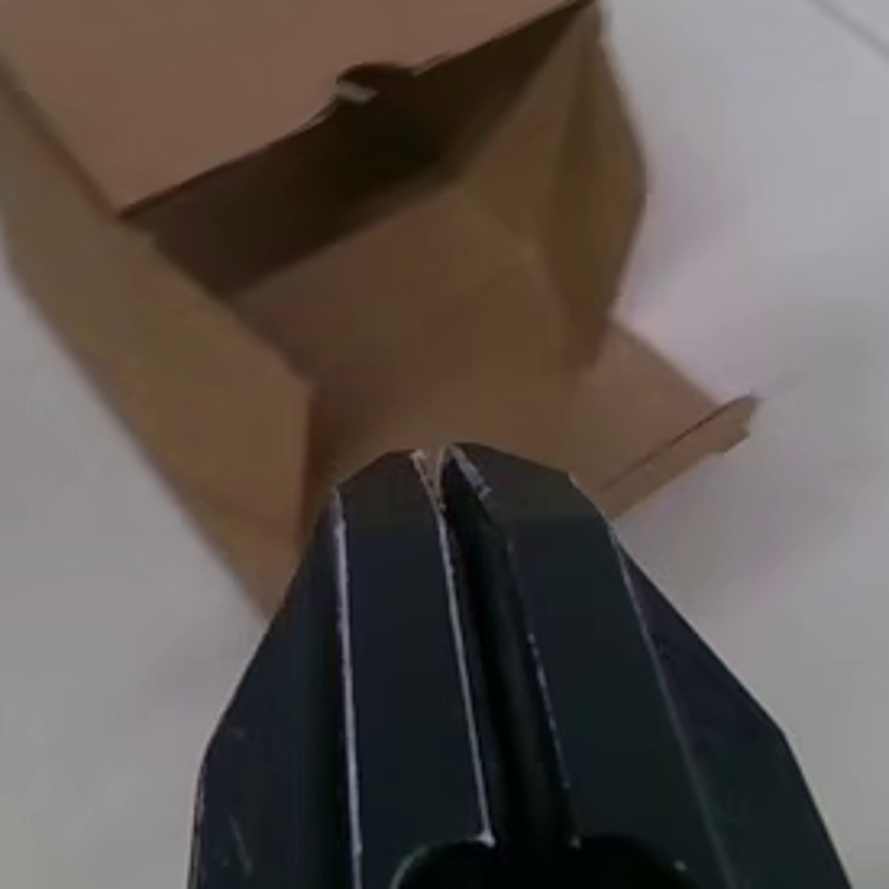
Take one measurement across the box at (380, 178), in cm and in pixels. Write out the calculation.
Physical size: about 13.0 cm
Edge pixels: (39, 307), (620, 88)
Apparent size = sqrt((620 - 39)^2 + (307 - 88)^2) = 621 px
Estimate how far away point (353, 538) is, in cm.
7.5
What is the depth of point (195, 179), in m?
0.221
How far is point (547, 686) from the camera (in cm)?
6.5
